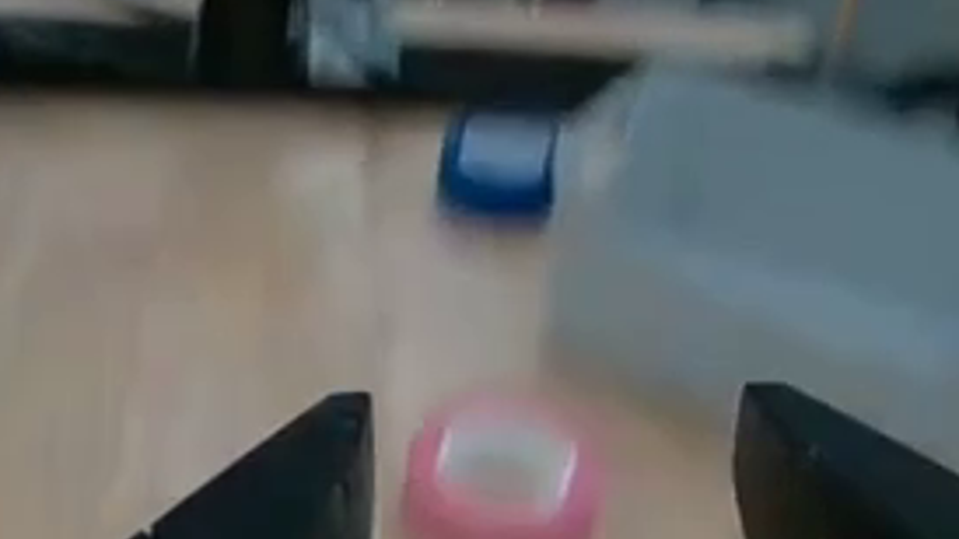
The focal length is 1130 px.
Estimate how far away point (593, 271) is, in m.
0.430
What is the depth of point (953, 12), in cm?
367.0
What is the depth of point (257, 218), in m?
0.515
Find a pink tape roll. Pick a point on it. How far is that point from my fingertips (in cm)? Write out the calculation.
Where the fingertips would meet: at (554, 430), depth ≈ 10.9 cm
Pink tape roll: at (502, 474), depth ≈ 36.8 cm
Ahead = object depth - fingertip depth = 36.8 - 10.9 = 25.9 cm
Right of the fingertips ≈ 0.8 cm
Down from the fingertips ≈ 5.8 cm
Total distance = √(ahead² + right² + down²) = √(25.9² + 0.8² + 5.8²) = 26.6 cm
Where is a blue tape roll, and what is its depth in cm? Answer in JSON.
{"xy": [495, 162], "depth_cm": 53.3}
